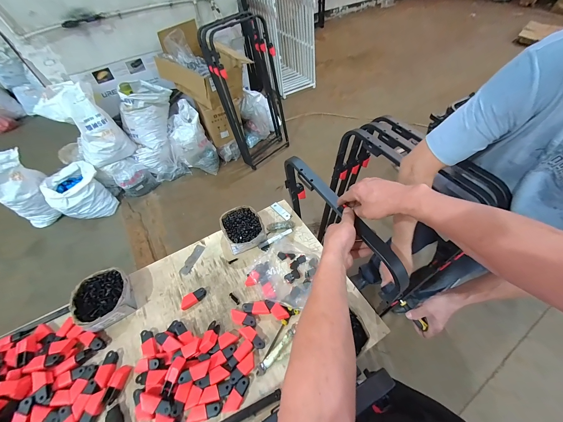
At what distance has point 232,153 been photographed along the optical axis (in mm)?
2227

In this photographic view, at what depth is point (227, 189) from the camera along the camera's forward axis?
2.140 m

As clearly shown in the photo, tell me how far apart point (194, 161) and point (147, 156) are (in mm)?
375

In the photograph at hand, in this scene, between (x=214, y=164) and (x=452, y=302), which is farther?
(x=214, y=164)

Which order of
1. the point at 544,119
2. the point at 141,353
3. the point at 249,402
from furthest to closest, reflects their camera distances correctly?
the point at 141,353
the point at 249,402
the point at 544,119

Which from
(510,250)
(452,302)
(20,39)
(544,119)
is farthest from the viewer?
(20,39)

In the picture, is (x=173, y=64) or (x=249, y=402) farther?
(x=173, y=64)

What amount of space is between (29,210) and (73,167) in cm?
41.2

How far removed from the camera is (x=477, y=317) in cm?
133.2

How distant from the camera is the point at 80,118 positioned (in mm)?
1638

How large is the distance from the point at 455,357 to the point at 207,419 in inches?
51.48

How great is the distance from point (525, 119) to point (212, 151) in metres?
2.055

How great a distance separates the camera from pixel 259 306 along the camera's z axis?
28.88 inches

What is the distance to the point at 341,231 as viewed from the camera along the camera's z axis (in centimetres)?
46.8

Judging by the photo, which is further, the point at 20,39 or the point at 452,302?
the point at 20,39

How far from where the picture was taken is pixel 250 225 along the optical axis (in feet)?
2.790

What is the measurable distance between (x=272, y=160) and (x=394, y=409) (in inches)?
76.10

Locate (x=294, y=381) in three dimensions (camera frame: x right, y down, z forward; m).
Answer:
(0.016, 0.207, 0.286)

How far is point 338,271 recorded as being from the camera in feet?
1.397

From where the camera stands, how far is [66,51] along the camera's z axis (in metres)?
1.623

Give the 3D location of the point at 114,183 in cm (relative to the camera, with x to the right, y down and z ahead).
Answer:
(-137.0, -22.5, 193.7)

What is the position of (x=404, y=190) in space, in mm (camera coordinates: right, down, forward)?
(221, -37, 426)

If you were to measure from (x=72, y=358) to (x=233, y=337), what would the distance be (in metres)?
0.452
